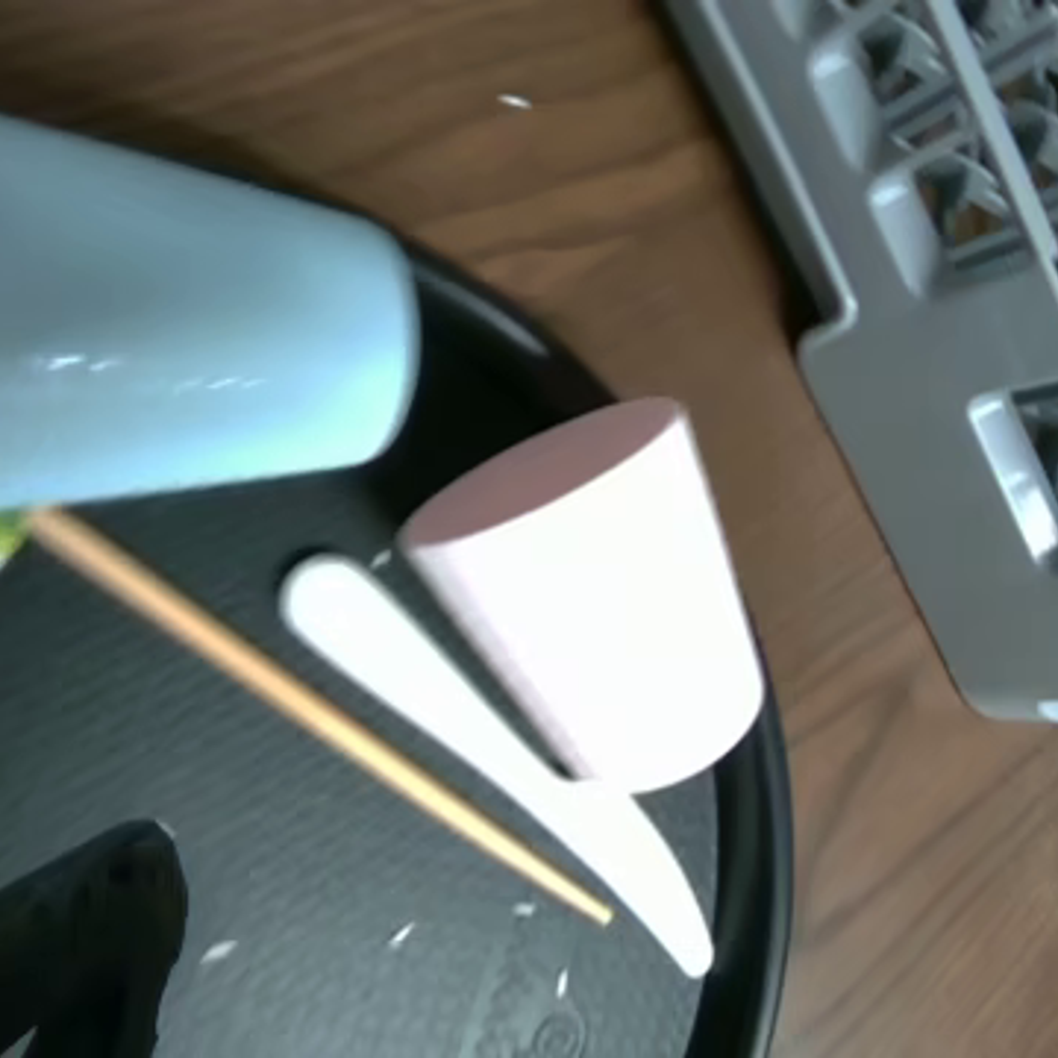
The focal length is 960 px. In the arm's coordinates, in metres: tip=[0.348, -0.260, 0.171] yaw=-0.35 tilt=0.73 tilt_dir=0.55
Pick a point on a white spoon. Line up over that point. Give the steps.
White spoon: pixel (342, 612)
Going straight down, the gripper lands at: (301, 713)
Gap right in the picture ≈ 0.010 m
Gap up in the picture ≈ 0.026 m
Picture right, in the arm's axes = (cos(yaw), sin(yaw)) = (cos(-0.35), sin(-0.35)) = (0.939, -0.343)
Picture up, in the arm's axes = (-sin(yaw), cos(yaw)) = (0.343, 0.939)
Move = gap right * picture right + gap up * picture up = 0.010 * (0.939, -0.343) + 0.026 * (0.343, 0.939) = (0.018, 0.021) m
New position = tip + move = (0.348, -0.260) + (0.018, 0.021) = (0.366, -0.239) m
Distance to move = sqrt(0.018^2 + 0.021^2) = 0.028 m
Lined up before the move (within 0.02 m)? 0.028 >= 0.02, so no
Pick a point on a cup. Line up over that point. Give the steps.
Cup: pixel (562, 548)
Going straight down, the gripper lands at: (301, 713)
Gap right in the picture ≈ 0.045 m
Gap up in the picture ≈ 0.041 m
Picture right, in the arm's axes = (cos(yaw), sin(yaw)) = (cos(-0.35), sin(-0.35)) = (0.939, -0.343)
Picture up, in the arm's axes = (-sin(yaw), cos(yaw)) = (0.343, 0.939)
Move = gap right * picture right + gap up * picture up = 0.045 * (0.939, -0.343) + 0.041 * (0.343, 0.939) = (0.056, 0.023) m
New position = tip + move = (0.348, -0.260) + (0.056, 0.023) = (0.404, -0.237) m
Distance to move = sqrt(0.056^2 + 0.023^2) = 0.061 m
Lined up before the move (within 0.02 m)? 0.061 >= 0.02, so no
